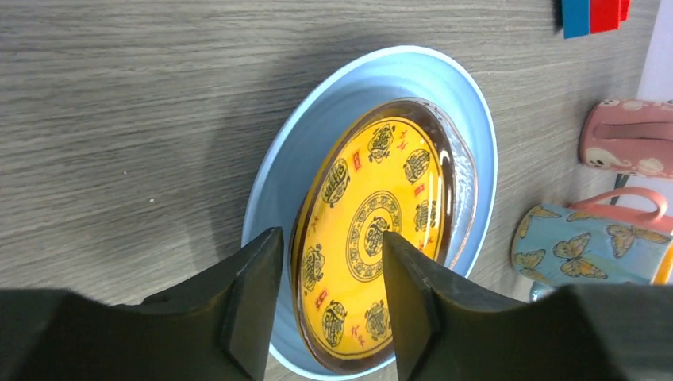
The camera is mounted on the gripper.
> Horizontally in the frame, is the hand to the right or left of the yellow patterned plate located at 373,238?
left
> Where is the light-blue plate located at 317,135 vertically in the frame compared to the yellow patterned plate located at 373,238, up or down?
up
